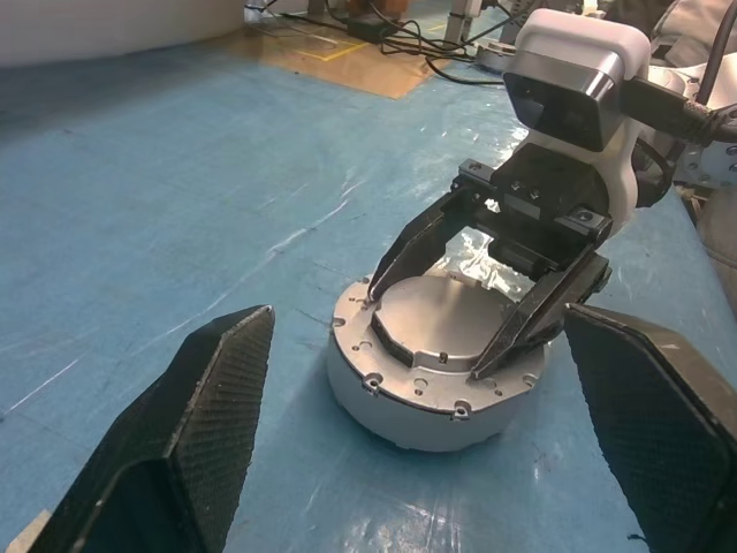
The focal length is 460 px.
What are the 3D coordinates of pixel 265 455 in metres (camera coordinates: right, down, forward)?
(-0.042, 0.069, 0.179)

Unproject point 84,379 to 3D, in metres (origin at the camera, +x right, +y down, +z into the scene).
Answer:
(-0.125, 0.043, 0.196)

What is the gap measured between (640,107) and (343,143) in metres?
0.321

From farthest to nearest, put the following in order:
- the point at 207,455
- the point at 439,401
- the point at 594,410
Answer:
the point at 439,401, the point at 594,410, the point at 207,455

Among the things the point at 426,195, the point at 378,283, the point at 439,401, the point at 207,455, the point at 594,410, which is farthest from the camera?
the point at 426,195

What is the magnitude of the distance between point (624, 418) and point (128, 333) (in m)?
0.215

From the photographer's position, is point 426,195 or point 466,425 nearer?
point 466,425

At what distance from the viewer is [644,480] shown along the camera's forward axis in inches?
2.91

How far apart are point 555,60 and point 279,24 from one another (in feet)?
2.774

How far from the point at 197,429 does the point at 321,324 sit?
0.582 feet

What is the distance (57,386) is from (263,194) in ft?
0.648

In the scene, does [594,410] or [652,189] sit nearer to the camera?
[594,410]

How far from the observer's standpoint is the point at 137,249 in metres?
0.271

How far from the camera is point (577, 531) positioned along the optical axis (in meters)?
0.171

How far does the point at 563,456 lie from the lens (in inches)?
7.69

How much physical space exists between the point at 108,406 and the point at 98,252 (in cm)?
11.6

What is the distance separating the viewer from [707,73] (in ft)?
0.713

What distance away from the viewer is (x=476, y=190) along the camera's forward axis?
219 mm

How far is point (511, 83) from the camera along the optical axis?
0.575 feet

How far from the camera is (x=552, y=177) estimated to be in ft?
0.653

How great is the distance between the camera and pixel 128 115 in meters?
0.433

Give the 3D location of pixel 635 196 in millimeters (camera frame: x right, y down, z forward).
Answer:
(121, -39, 205)

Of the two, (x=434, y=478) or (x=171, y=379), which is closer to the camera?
(x=171, y=379)
